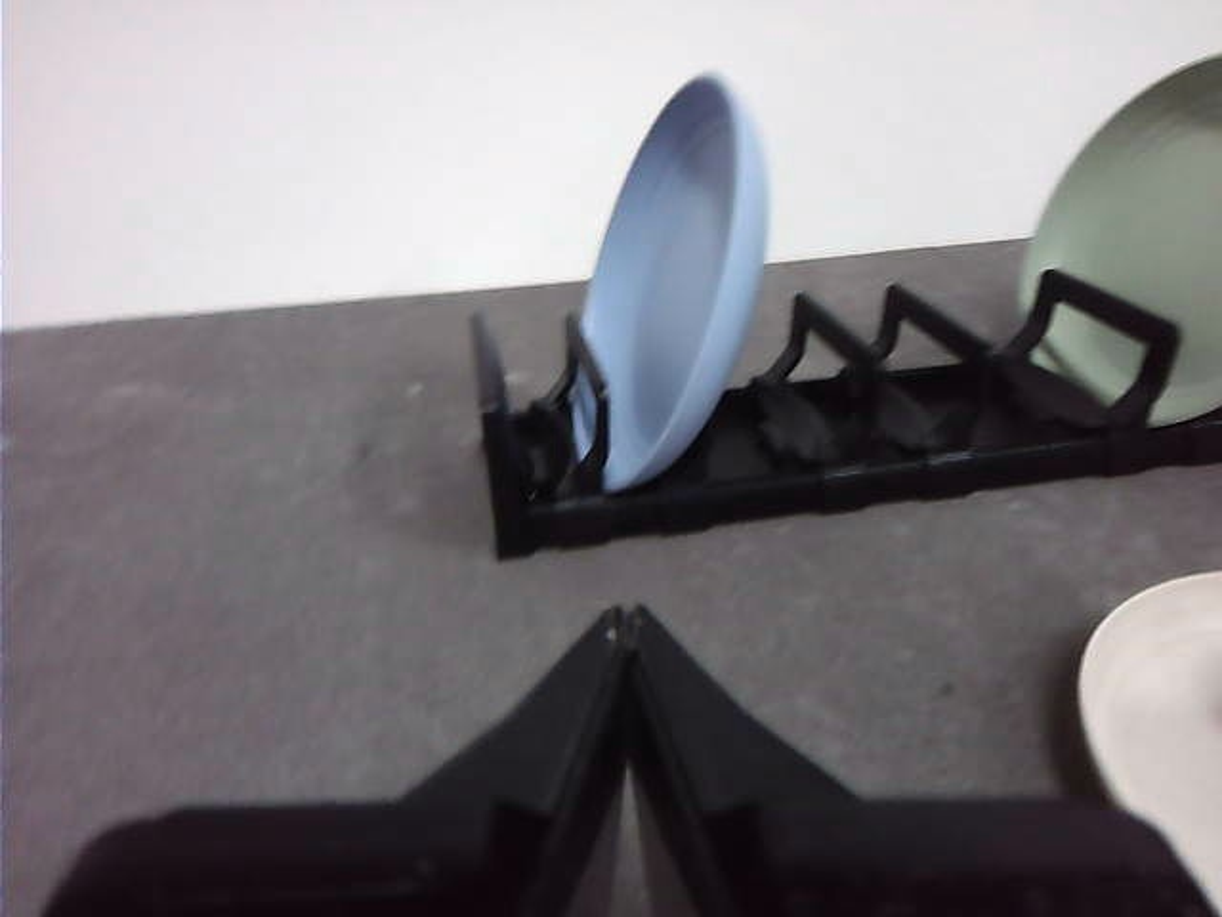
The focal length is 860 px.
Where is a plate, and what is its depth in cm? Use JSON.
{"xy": [680, 258], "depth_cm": 44.0}
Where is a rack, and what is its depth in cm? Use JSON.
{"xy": [799, 453], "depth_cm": 44.5}
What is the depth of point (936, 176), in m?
0.792
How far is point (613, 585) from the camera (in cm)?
38.1
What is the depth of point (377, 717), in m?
0.317
